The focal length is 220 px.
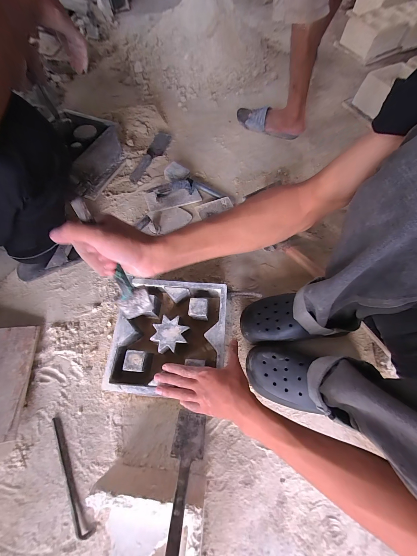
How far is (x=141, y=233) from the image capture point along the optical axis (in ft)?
0.892

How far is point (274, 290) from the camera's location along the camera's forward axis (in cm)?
60.7

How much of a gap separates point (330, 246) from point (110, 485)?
76.7 centimetres

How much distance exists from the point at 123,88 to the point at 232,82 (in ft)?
1.673

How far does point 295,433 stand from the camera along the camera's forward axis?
289 mm

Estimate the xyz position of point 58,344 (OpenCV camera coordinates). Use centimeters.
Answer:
(-38.9, 17.4, 56.2)

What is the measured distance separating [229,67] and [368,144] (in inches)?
45.10

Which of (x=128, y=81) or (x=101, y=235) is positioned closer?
(x=101, y=235)

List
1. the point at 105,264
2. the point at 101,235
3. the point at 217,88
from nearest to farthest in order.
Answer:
the point at 101,235
the point at 105,264
the point at 217,88

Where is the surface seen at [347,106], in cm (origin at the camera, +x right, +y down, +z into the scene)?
(63.7, -78.7, 99.1)

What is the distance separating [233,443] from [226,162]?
89.0cm

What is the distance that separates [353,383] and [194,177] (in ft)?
2.506

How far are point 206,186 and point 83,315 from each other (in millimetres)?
567

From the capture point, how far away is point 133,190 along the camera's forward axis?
76.1cm

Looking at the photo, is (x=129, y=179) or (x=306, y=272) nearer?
(x=306, y=272)

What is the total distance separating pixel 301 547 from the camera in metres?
0.403

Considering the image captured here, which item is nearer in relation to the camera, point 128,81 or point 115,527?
point 115,527

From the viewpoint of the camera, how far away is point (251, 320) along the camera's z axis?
512mm

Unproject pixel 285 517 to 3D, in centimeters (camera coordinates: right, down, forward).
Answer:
(14.9, 46.4, 41.8)

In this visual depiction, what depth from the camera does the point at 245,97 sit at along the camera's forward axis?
100.7 cm

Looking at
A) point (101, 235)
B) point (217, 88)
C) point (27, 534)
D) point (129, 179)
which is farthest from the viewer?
point (217, 88)

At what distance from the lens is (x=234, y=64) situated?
3.318ft

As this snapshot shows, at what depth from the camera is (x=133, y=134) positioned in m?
0.865
